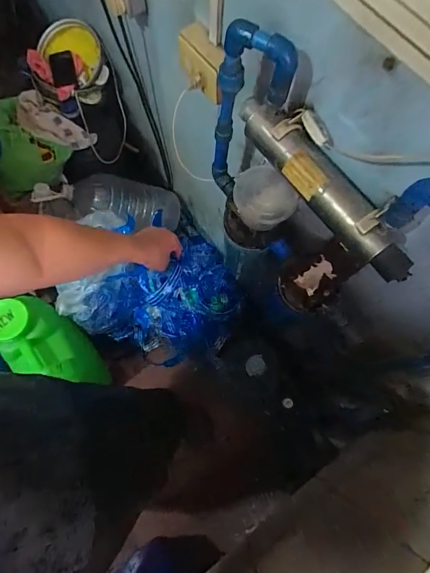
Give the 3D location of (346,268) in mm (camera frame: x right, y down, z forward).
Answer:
(248, -34, 645)

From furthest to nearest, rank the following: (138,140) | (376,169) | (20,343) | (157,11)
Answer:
(138,140) > (20,343) > (157,11) > (376,169)

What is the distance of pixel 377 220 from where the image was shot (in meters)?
0.456

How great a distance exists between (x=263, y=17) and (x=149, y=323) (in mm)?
934

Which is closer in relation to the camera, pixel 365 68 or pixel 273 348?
pixel 365 68

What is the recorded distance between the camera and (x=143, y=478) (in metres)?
1.251

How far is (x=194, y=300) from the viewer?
996 mm

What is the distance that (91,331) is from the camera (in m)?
1.137

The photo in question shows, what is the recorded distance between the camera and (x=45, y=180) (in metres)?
1.093

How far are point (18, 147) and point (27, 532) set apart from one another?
108.7 cm

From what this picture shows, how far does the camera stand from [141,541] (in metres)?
1.161

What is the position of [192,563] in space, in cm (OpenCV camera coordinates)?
(-7.0, 87.9, 108.0)

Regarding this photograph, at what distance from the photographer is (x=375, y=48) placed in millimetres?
370

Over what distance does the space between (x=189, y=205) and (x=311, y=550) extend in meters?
1.164

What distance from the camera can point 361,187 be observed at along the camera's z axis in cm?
49.1

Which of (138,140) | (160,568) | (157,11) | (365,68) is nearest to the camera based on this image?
(365,68)

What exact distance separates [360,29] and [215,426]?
1.189 m

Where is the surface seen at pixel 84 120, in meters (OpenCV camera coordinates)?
(-0.439, -0.560, 1.147)

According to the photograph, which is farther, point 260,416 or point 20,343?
point 260,416

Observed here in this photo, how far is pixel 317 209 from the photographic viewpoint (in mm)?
506

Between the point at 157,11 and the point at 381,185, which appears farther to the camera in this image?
the point at 157,11

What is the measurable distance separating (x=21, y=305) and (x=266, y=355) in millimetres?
787

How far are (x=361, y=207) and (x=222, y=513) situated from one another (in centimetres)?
113.8
